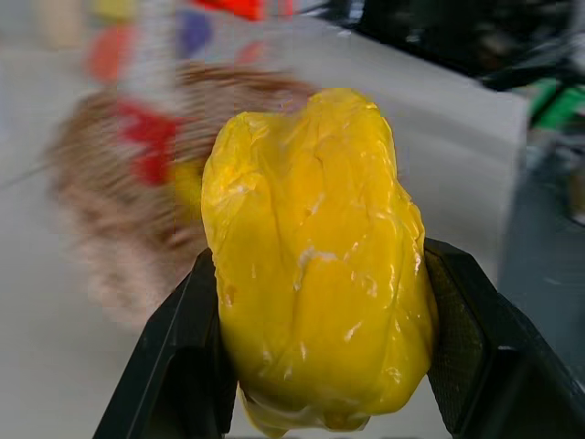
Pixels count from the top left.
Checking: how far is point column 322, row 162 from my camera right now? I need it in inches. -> approx. 2.8 in
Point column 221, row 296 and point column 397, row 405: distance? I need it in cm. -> approx. 3.6 cm
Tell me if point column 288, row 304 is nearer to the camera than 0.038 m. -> no
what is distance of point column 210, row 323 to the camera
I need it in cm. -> approx. 6.1 cm
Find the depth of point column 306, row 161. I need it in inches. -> approx. 2.8 in
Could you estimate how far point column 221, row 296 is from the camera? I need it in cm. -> approx. 6.3 cm
